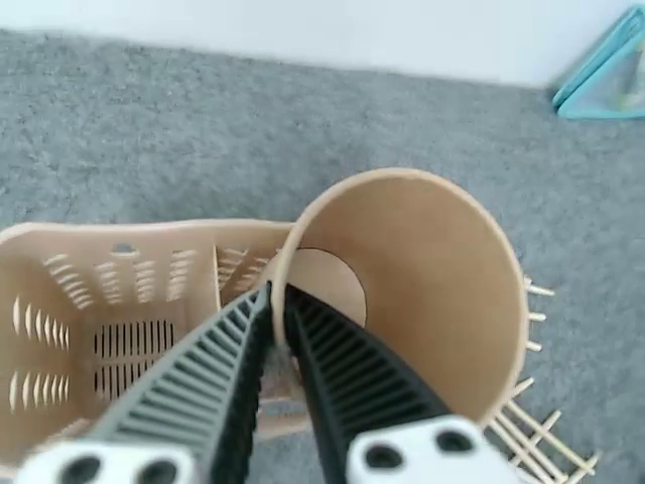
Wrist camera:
point <634, 150> depth value - 51.9 centimeters
distance point <634, 150> to the pale wall at <302, 30> - 40.1 centimeters
depth at point <109, 186> - 34.1 centimeters
point <478, 442>-the pale wall at <302, 30> closer to camera - Point <478, 442>
